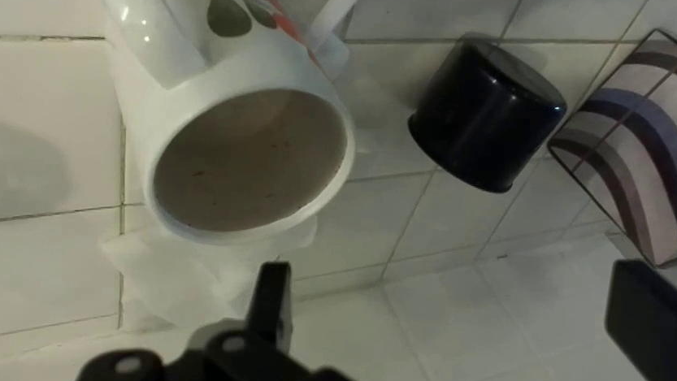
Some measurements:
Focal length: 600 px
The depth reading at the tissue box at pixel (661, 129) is 413 mm.
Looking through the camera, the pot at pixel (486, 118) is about 323 mm away.
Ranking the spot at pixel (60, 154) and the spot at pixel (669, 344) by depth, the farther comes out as the spot at pixel (60, 154).
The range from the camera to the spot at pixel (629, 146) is 429 mm.
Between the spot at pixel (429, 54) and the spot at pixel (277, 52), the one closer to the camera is the spot at pixel (277, 52).
